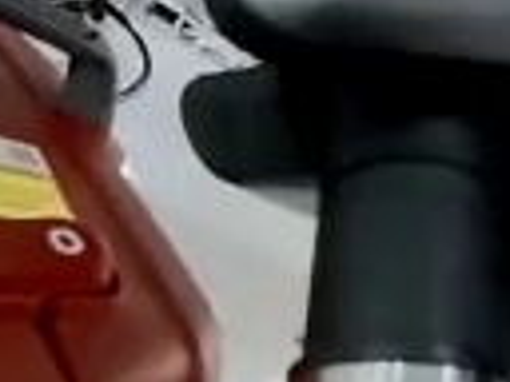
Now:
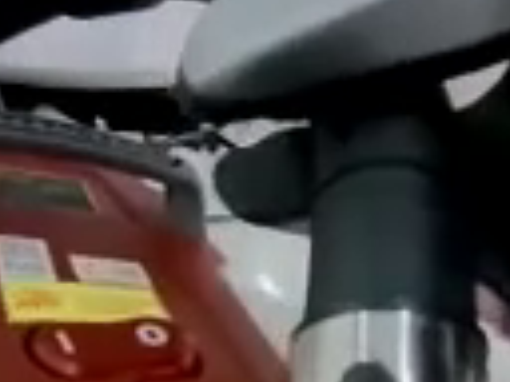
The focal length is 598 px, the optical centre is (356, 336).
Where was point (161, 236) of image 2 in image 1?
[59, 115]
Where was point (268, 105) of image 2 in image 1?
moved
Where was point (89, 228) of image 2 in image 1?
out of view
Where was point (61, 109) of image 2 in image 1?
out of view
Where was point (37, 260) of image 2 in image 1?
out of view
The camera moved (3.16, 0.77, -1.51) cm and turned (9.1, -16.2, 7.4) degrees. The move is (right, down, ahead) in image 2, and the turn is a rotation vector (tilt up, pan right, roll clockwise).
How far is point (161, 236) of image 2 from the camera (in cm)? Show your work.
In image 1: (59, 115)
Lens distortion: too large to triangulate
Estimated depth ≈ 27.1 cm
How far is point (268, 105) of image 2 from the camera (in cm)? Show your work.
In image 1: it moved, so can't triangulate
Estimated depth ≈ 10.7 cm
